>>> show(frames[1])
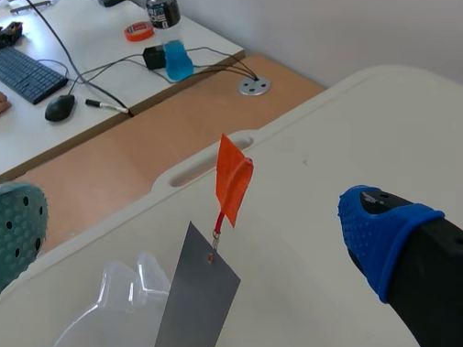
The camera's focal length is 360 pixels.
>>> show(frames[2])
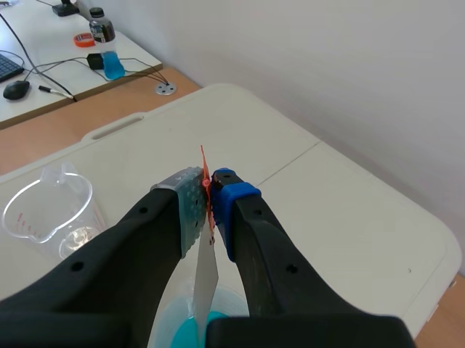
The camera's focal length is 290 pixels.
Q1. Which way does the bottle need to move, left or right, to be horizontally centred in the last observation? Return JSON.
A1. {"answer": "right"}

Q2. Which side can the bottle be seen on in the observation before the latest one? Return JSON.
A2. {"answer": "left"}

